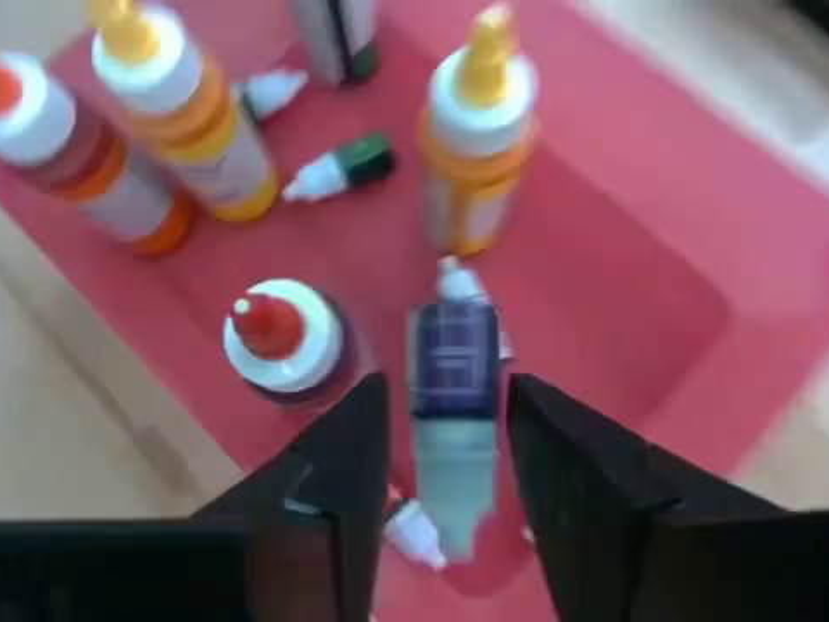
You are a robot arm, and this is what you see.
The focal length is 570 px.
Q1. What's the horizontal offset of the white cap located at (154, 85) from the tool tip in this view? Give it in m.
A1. 0.083 meters left

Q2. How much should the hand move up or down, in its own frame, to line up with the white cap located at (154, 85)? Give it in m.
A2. 0.059 meters up

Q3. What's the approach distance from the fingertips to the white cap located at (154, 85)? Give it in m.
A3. 0.077 meters

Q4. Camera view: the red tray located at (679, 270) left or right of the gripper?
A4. Right

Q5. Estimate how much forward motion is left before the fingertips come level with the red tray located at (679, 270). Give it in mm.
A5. 132 millimeters

